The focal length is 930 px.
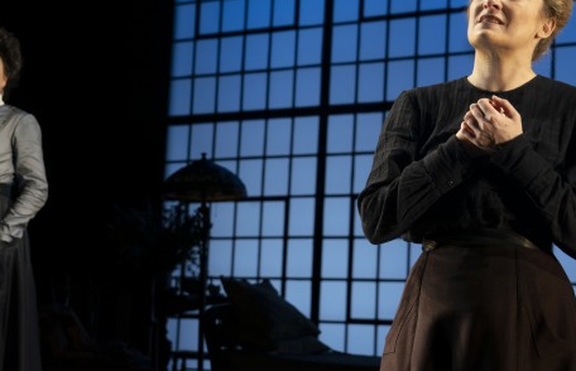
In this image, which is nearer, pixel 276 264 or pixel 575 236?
pixel 575 236

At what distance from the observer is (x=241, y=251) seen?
767 centimetres

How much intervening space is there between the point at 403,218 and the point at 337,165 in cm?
614

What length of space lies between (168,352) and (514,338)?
18.0 ft

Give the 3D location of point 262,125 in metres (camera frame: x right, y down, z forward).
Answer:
(-0.22, -0.50, 7.77)

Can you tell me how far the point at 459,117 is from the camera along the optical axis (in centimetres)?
133

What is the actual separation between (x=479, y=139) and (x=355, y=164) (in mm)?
6119

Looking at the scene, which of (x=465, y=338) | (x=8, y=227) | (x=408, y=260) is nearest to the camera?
(x=465, y=338)

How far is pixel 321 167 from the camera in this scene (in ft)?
24.3

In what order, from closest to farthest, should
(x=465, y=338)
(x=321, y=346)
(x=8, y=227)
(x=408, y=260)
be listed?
(x=465, y=338)
(x=8, y=227)
(x=321, y=346)
(x=408, y=260)

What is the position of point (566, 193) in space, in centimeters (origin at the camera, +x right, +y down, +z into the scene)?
(36, 1, 121)

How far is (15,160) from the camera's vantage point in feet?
10.2

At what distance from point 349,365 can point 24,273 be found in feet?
5.15

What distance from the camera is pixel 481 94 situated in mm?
1354

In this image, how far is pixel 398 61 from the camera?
287 inches

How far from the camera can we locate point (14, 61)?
10.4ft

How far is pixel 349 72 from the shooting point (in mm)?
7473

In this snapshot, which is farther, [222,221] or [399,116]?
[222,221]

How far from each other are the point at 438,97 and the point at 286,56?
21.2 ft

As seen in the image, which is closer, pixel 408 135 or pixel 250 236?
pixel 408 135

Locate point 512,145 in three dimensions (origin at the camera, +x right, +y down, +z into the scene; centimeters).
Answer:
(28, -5, 118)

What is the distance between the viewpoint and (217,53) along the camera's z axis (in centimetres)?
808

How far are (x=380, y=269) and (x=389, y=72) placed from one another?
61.1 inches
